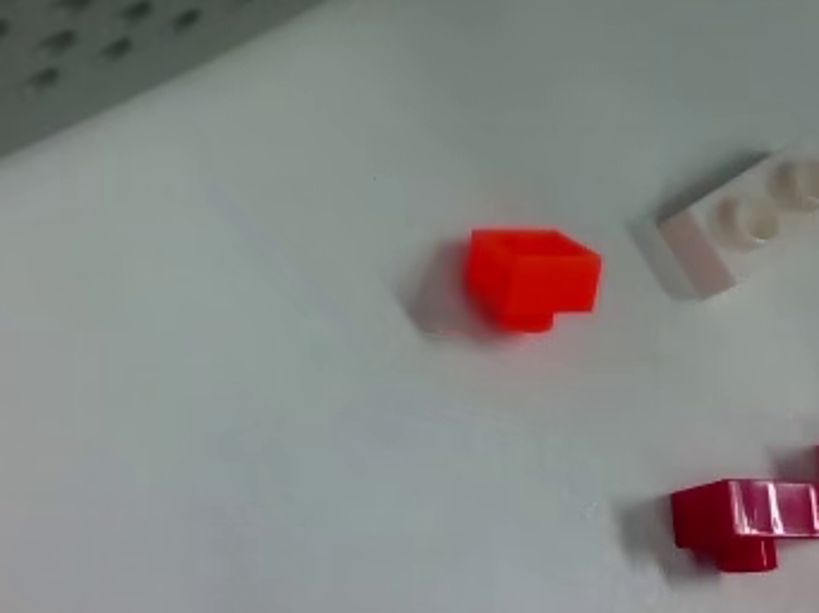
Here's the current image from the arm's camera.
Q1. how wide the red block at <523, 274> is, in mm? Return JSON.
A1. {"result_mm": 21}

Q2. Guess how far the red block at <523, 274> is from the lens. Give it in mm. Return JSON.
A2. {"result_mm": 222}

